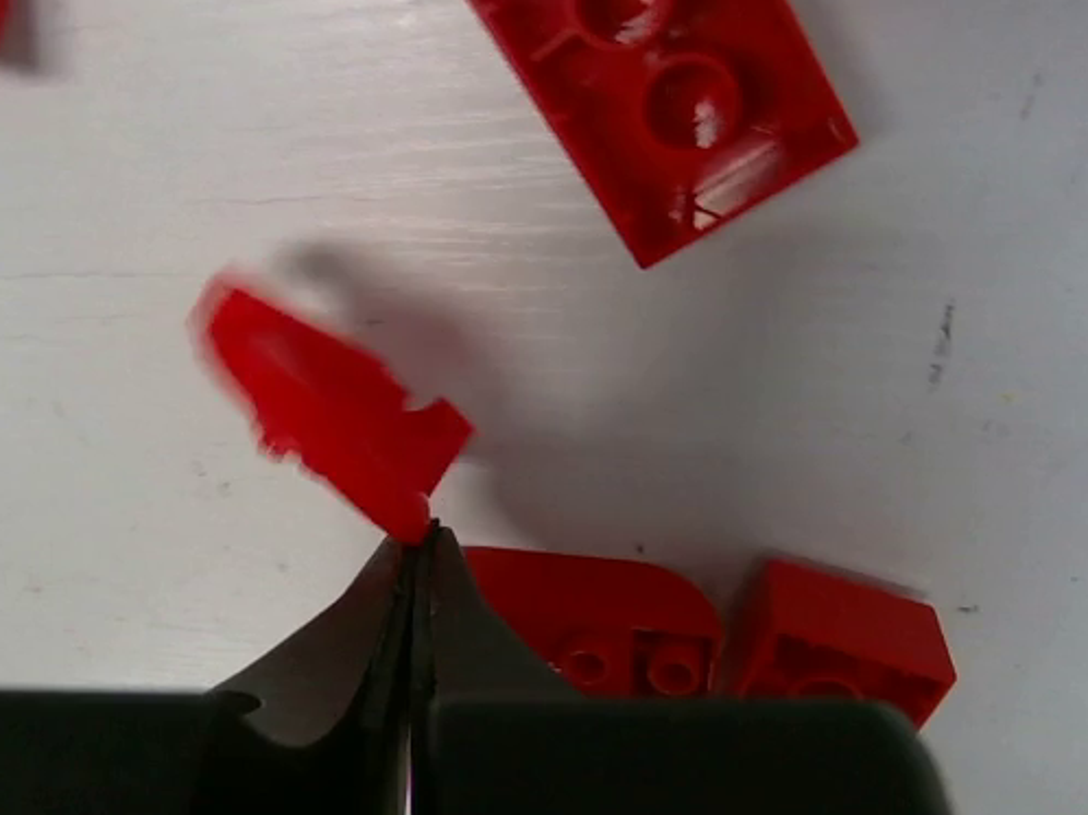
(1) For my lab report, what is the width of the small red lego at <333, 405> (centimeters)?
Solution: 2.1 centimeters
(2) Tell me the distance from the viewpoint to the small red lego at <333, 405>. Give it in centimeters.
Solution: 13.1 centimeters
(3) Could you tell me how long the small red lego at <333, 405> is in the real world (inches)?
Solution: 1.7 inches
